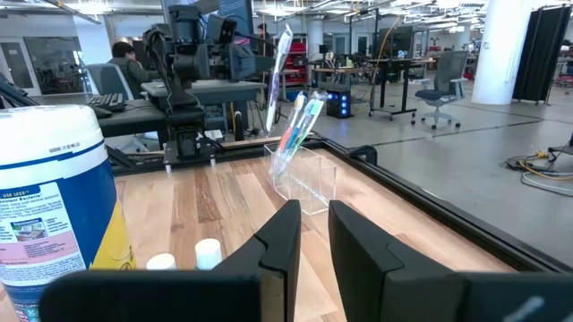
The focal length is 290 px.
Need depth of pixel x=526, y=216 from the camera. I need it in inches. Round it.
around 81 in

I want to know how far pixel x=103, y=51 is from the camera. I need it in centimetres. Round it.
around 463 cm

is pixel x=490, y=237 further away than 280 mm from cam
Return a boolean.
true

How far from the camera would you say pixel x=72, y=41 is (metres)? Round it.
around 4.51 m

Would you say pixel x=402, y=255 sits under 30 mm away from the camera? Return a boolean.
false

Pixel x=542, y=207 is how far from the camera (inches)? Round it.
around 86 in

